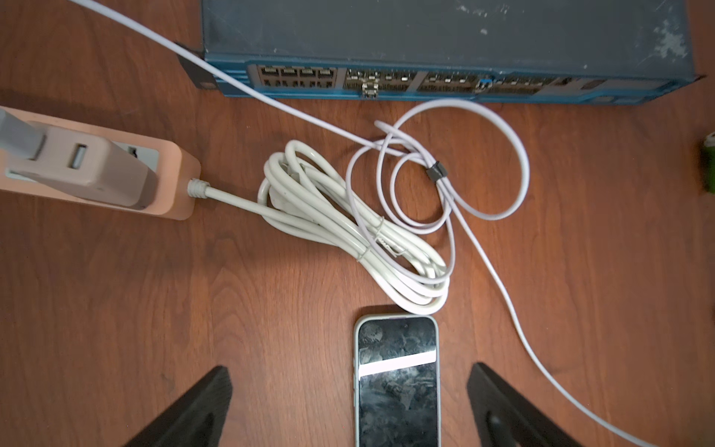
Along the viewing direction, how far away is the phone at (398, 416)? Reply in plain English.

21.5 cm, roughly.

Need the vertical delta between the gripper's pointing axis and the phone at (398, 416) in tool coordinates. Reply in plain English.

14.3 cm down in the wrist view.

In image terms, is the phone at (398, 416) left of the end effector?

no

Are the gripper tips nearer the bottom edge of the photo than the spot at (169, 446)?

No.

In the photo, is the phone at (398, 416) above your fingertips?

No.

